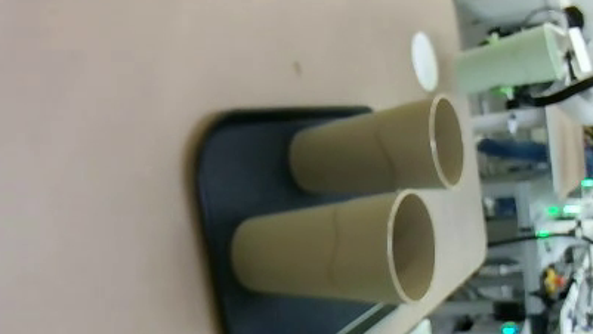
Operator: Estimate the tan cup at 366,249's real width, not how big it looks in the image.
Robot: That'd be about 7.0 cm.
